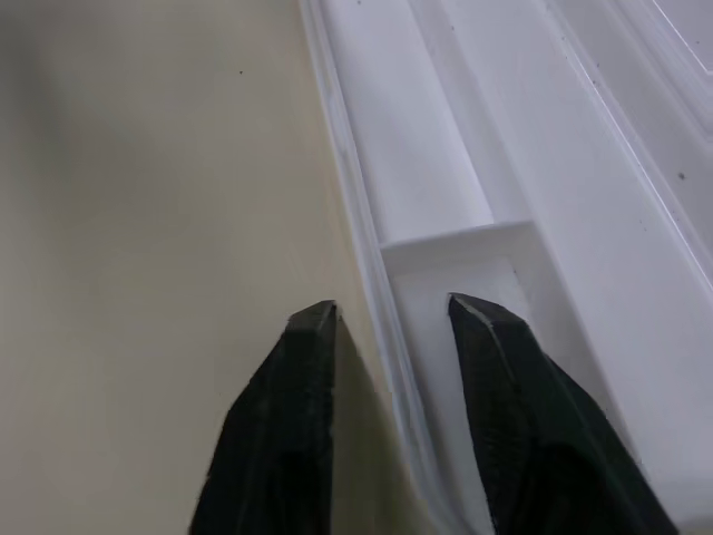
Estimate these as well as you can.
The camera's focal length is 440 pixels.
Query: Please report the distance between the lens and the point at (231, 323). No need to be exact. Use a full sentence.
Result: From the lens, the point at (231, 323) is about 10 cm away.
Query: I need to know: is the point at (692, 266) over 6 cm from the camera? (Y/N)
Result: Y
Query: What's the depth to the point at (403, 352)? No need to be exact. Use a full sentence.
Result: The estimated depth of the point at (403, 352) from the camera is 10 cm.
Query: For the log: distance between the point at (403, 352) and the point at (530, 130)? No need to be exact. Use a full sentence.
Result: The point at (403, 352) and the point at (530, 130) sit about 7 cm from each other.
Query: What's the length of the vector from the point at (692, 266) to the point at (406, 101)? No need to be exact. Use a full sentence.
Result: The segment joining the point at (692, 266) and the point at (406, 101) has a length of 9 cm.
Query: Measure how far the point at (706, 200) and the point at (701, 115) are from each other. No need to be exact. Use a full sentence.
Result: The 3D distance between the point at (706, 200) and the point at (701, 115) comes to 3 cm.
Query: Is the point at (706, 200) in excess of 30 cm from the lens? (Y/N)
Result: N
